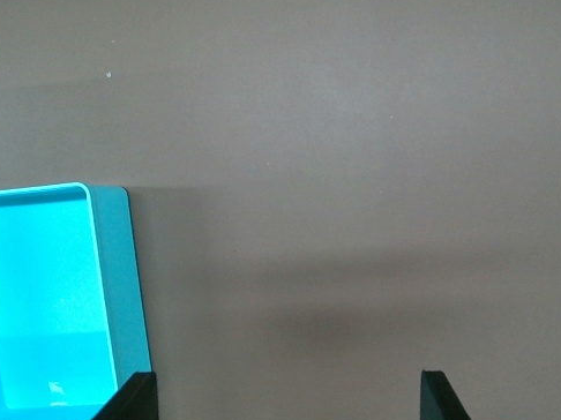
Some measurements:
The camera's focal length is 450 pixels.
The distance from the fingertips to the blue tray at 120,286 is 443 millimeters.
